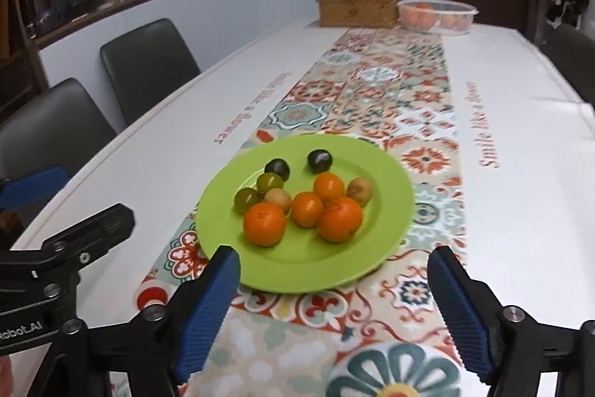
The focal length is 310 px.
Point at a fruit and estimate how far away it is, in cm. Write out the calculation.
Location: (300, 200)
Opposite edges: (298, 225), (314, 192)
Apparent size = sqrt((314 - 298)**2 + (225 - 192)**2) = 37 px
Real size ~ 3.4 cm
Depth = focal length * real size / apparent size = 310 * 3.4 / 37 = 28.5 cm
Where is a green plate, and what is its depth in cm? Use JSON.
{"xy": [380, 220], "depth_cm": 28.4}
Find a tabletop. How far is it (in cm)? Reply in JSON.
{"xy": [559, 179], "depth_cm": 32.0}
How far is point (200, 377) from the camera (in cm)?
18.0
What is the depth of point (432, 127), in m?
0.433
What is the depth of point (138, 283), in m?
0.250
